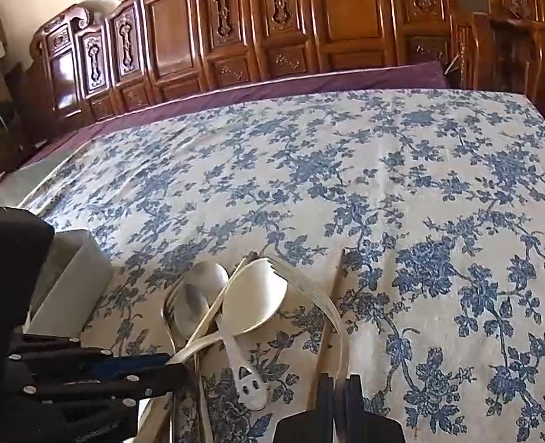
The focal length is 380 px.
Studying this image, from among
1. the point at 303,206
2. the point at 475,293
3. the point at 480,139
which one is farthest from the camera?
the point at 480,139

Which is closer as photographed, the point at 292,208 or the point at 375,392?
the point at 375,392

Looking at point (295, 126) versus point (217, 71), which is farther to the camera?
point (217, 71)

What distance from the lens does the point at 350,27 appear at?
3.795 ft

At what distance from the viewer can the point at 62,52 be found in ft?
5.236

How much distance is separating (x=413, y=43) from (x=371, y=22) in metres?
0.156

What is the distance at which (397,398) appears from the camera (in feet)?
0.646

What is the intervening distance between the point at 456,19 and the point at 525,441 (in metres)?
1.090

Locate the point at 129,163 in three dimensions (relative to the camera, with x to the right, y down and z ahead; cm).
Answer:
(-26.1, -11.2, 64.7)

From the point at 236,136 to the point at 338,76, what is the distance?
2.253 ft

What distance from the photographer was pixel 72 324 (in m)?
0.313

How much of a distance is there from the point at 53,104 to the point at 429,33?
5.945 feet

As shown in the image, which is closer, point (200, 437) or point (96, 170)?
point (200, 437)

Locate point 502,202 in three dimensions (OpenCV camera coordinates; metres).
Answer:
(0.220, -0.027, 0.317)

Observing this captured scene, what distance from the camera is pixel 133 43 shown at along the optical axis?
1.456 m

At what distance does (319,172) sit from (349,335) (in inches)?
9.21

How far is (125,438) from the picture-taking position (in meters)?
0.148

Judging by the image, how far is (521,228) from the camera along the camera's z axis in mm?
285

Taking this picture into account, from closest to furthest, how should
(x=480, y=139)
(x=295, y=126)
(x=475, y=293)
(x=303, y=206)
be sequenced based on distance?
(x=475, y=293), (x=303, y=206), (x=480, y=139), (x=295, y=126)

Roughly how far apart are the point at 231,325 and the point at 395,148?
0.304 meters

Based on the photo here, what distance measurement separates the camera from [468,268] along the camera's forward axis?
0.263m

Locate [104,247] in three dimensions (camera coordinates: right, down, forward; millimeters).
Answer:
(-207, 23, 431)

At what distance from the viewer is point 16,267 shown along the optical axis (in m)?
0.123
